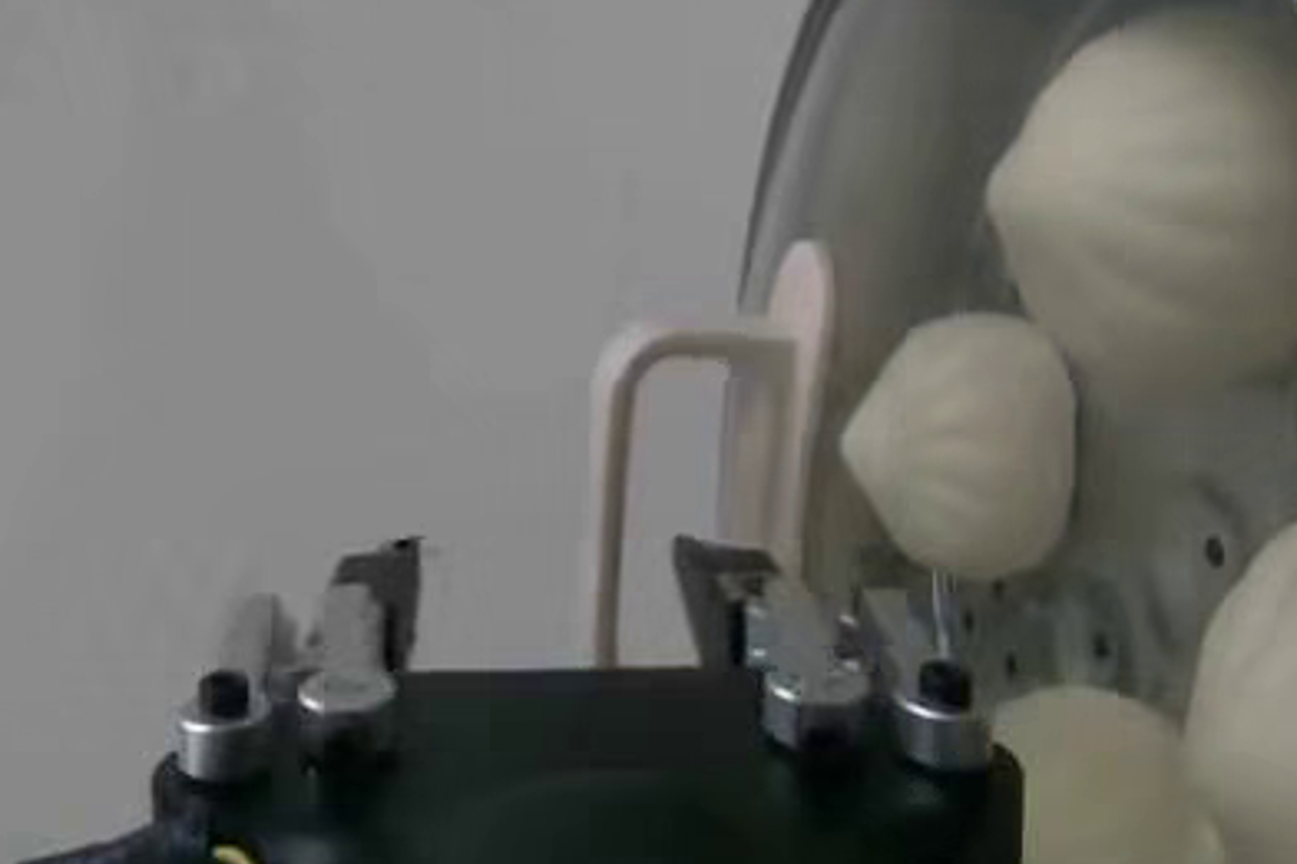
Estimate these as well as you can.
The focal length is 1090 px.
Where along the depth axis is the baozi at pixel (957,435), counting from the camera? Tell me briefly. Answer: Around 0.288 metres.
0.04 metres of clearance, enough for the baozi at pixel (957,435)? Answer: No
